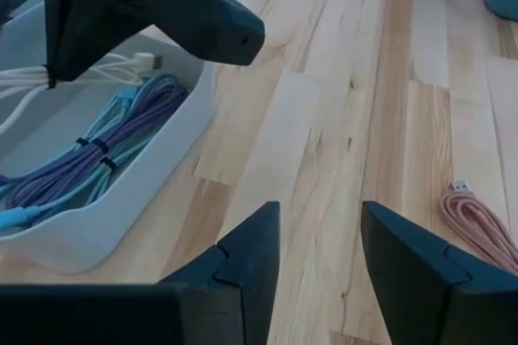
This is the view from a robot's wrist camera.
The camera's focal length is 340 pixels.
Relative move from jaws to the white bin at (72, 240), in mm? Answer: left: 135, down: 53 and forward: 67
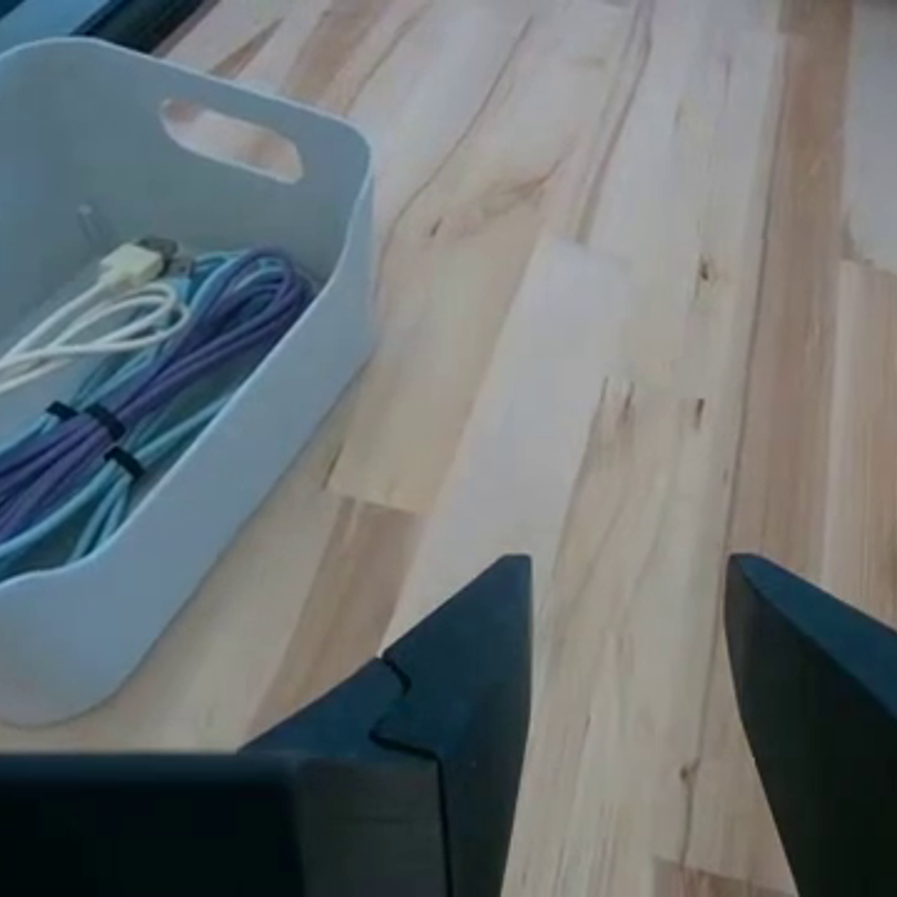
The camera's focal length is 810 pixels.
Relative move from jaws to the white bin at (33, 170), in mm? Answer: left: 202, up: 54 and forward: 209
